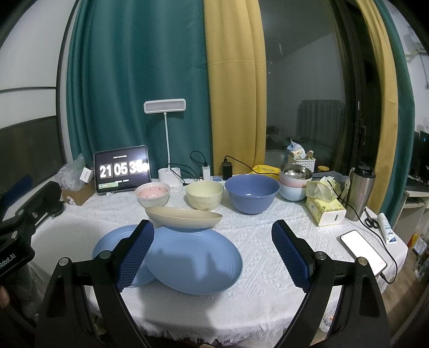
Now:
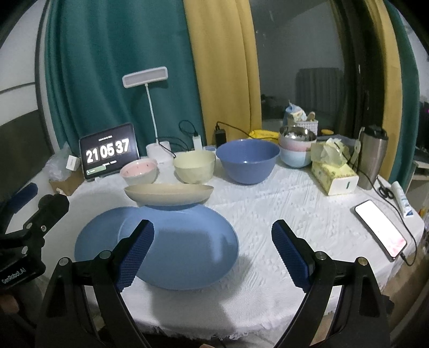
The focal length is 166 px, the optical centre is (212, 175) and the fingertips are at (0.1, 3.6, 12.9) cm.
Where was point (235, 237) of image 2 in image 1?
[239, 257]
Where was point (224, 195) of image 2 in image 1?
[229, 222]
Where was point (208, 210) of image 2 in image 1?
[216, 233]
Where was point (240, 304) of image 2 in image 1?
[243, 308]
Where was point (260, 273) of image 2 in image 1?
[259, 285]
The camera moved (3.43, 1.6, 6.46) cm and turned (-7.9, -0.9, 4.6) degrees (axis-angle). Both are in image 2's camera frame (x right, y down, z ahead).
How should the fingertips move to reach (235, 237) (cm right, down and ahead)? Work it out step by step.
Same point in image 1: (239, 257)
Lens distortion: too large to triangulate
Depth ≈ 26.1 cm
Right of the camera ≈ 3.8 cm
Down from the camera ≈ 10.4 cm
From the fingertips = (right, down, depth) - fingertips = (3.8, 10.4, 26.1) - (0.1, 3.6, 12.9) = (3.7, 6.8, 13.2) cm
Is that point where the fingertips would close? no
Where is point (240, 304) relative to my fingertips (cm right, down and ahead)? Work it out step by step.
Same point in image 1: (243, 308)
Lens distortion: too large to triangulate
Depth ≈ 17.0 cm
Right of the camera ≈ 3.7 cm
Down from the camera ≈ 17.4 cm
From the fingertips = (right, down, depth) - fingertips = (3.7, 17.4, 17.0) - (0.1, 3.6, 12.9) = (3.6, 13.8, 4.1) cm
Is that point where the fingertips would close? no
